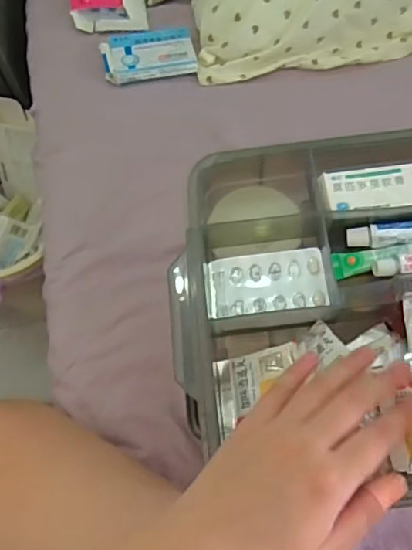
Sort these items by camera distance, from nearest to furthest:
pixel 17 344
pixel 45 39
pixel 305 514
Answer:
pixel 305 514, pixel 45 39, pixel 17 344

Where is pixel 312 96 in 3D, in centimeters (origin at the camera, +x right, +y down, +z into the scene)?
(13.0, -21.9, 68.5)

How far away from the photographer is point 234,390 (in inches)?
15.19

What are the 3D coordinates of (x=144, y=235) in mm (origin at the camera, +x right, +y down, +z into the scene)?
(-66, -43, 615)

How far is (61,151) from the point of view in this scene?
2.136 feet

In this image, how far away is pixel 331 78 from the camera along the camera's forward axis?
0.696m

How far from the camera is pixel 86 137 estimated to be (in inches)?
26.03

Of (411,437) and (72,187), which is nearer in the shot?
(411,437)

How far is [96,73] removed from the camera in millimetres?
700

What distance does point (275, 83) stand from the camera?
2.272 feet

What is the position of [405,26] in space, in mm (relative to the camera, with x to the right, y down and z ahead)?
(255, -317, 705)

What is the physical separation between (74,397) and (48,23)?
48.6 centimetres

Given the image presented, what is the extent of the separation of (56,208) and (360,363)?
1.311 ft

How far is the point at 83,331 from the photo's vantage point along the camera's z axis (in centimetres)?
57.5

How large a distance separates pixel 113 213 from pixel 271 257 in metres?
0.253

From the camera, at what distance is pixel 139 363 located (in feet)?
1.866

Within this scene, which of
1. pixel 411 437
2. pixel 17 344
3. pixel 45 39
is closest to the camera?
pixel 411 437

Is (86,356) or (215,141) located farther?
(215,141)

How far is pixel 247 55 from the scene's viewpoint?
2.272 ft

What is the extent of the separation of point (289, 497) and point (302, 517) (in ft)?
0.037

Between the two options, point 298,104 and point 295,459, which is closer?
point 295,459

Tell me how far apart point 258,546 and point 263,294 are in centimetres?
18.1
